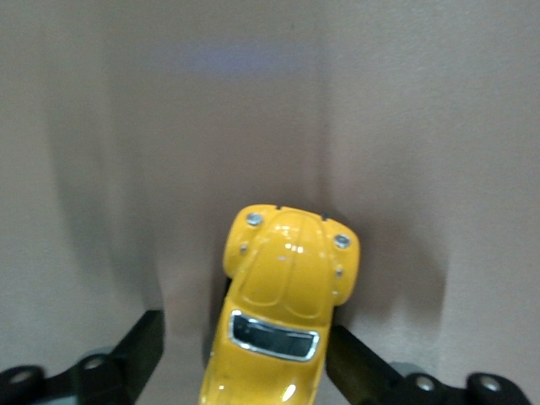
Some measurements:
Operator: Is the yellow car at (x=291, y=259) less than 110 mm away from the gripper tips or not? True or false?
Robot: true
